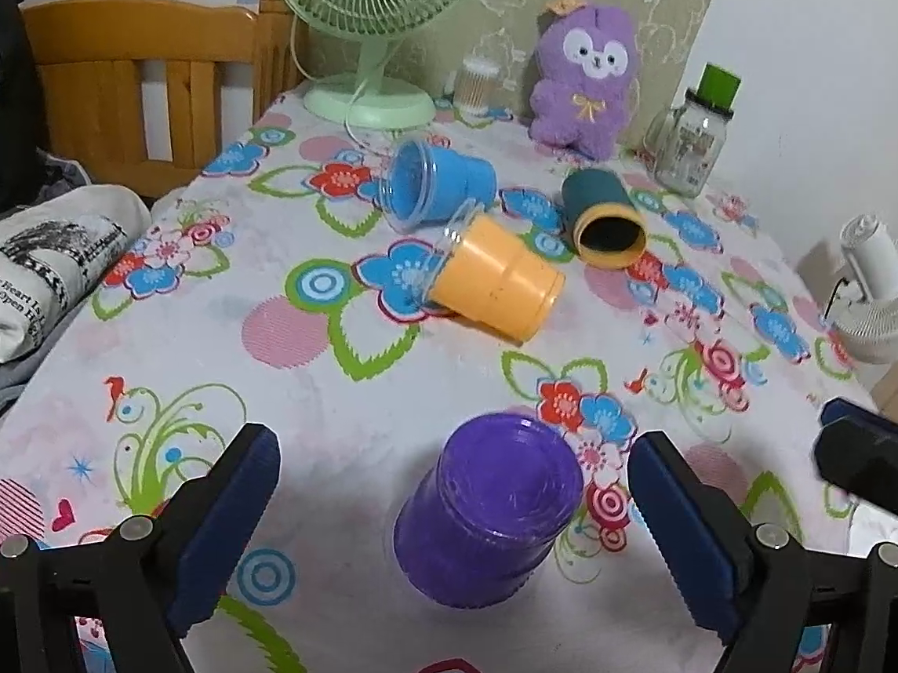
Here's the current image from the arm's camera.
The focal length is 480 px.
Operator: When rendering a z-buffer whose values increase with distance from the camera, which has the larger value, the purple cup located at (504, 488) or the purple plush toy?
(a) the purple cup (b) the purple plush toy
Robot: (b)
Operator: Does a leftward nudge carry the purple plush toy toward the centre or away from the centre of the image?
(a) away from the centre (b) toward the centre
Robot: (b)
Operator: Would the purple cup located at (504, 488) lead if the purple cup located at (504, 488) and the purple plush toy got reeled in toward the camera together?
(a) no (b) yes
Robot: (b)
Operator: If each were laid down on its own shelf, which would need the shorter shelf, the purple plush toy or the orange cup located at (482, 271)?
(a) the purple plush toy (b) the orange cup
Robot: (b)
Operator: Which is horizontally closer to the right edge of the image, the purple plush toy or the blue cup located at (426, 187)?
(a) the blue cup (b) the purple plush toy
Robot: (b)
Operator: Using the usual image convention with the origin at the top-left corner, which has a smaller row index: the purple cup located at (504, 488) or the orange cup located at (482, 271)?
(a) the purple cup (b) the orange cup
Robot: (b)
